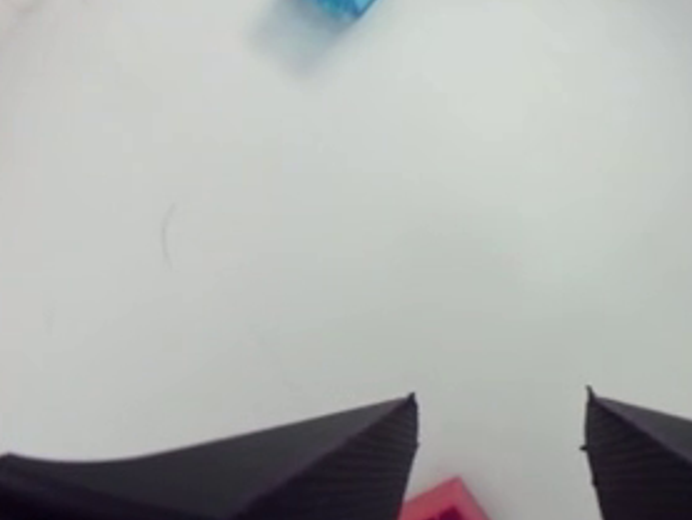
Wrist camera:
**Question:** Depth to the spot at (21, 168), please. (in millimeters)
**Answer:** It's roughly 204 millimeters from the lens.

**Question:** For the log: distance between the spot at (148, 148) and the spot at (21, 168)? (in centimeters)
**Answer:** ~6.8 centimeters

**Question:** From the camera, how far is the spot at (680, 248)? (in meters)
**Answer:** About 0.148 meters from the camera.

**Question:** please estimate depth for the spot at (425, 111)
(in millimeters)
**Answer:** Around 165 millimeters.

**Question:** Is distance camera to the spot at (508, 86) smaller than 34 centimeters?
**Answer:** yes

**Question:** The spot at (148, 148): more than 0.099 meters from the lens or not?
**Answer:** yes

